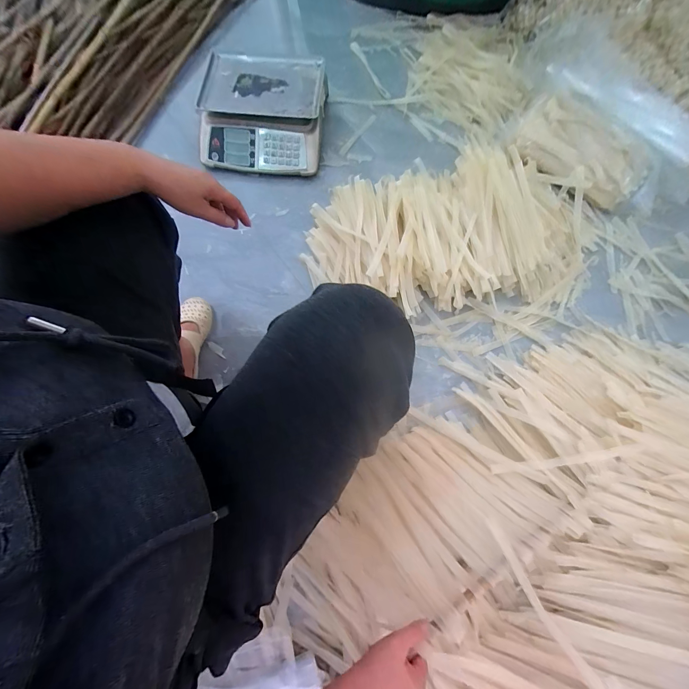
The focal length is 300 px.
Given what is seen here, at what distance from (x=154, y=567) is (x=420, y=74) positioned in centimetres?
134.7

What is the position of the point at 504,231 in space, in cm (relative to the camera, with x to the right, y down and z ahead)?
(38.4, -27.2, 72.1)

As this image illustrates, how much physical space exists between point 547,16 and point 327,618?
5.793 feet

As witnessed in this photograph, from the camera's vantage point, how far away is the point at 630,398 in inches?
25.85

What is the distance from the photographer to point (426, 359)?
744 mm

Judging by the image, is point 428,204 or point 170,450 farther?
point 428,204

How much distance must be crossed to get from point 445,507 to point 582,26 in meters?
1.376

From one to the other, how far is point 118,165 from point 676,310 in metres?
1.221

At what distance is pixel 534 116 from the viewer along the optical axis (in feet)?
2.712

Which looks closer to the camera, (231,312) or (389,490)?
(389,490)

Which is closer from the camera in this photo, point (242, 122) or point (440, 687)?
point (440, 687)

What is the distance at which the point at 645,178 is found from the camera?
805 mm

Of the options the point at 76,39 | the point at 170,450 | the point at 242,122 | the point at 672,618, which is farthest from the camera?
the point at 76,39

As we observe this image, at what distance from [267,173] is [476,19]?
1.009 m

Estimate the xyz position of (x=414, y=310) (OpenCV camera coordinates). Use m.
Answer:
(0.168, -0.082, 0.714)

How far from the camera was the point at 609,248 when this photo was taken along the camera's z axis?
2.745 ft

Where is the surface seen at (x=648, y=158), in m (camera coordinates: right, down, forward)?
(0.805, -0.492, 0.791)

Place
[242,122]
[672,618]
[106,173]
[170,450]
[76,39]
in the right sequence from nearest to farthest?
[170,450]
[106,173]
[672,618]
[242,122]
[76,39]

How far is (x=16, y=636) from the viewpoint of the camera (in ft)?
0.365

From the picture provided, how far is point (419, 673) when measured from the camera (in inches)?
15.38

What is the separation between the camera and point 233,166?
886 millimetres

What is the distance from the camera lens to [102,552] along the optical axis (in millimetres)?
155

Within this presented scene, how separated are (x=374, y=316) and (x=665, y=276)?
1.033m
